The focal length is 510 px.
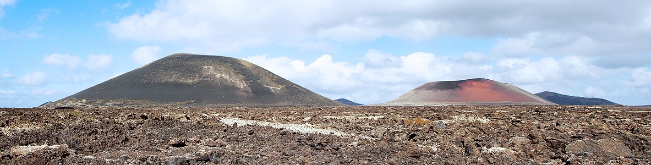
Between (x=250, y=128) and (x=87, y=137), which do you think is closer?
(x=87, y=137)

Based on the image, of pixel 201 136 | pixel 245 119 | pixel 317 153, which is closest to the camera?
pixel 317 153

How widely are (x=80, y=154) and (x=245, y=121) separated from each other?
10.8m

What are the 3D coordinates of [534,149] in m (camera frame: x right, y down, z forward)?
(6.90, 2.21, 16.91)

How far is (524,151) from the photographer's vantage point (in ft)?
54.6

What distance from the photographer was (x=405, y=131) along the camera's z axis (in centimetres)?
2053

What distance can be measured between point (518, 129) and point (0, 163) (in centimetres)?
1806

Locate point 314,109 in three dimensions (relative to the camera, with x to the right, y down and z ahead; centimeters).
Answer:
(-87, 211, 4059)

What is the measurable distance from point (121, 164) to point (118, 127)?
18.1 ft

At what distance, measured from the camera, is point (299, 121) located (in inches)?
956

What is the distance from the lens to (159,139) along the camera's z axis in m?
16.2

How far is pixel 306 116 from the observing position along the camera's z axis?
90.7 ft

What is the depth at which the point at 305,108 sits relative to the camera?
43.7 metres

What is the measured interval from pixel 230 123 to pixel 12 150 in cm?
926

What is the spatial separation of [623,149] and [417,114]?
13940 mm

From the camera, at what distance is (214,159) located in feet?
41.7

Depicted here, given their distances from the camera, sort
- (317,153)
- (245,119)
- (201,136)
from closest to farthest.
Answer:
(317,153), (201,136), (245,119)

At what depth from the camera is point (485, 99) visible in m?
78.8

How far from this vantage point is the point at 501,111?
113ft

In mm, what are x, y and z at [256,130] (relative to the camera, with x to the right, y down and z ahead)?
(-2551, 1772, 18859)

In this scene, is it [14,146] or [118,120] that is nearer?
[14,146]

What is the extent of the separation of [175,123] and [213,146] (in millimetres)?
4629

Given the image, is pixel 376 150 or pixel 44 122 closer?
pixel 376 150
